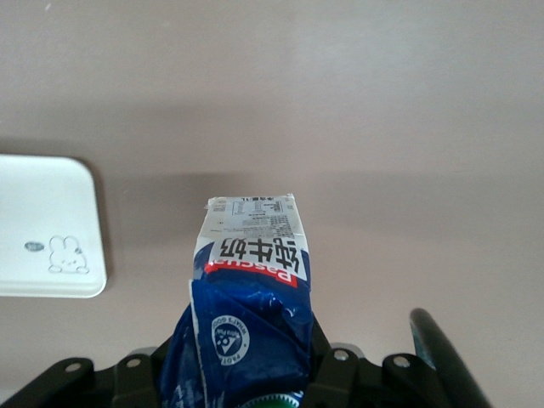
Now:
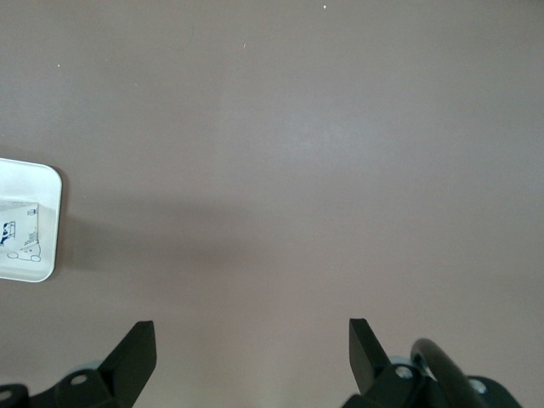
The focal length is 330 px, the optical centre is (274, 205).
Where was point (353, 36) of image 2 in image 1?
out of view
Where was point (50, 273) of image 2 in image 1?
[105, 283]
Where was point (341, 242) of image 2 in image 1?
[458, 214]
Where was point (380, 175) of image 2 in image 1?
[519, 121]
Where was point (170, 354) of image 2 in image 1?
hidden
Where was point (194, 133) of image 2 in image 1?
[259, 90]
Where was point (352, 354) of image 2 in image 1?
on the gripper
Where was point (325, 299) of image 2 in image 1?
[433, 280]
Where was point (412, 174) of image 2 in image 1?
out of view
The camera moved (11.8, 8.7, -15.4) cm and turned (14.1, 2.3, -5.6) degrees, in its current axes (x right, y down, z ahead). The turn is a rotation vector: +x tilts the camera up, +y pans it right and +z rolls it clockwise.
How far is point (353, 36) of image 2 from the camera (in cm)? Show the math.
Match in image 1: out of view, so can't triangulate
Depth ~ 58.3 cm
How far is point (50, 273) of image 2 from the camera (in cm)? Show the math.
Match in image 1: (105, 283)
Lens distortion: small
Corrected for the turn = (105, 283) rotated by (-14.1, -2.3, 5.6) degrees = (60, 359)
Parallax in y = 359 - 273 = 86 px
Pixels from centre = 359 - 205 = 154 px
Depth = (focal length * move down - pixels from centre * move ahead) / parallax = (330 * 8.7 - 154 * (-15.4)) / 86 = (2871 - (-2371.6)) / 86 = 5242.6 / 86 = 61.0 cm
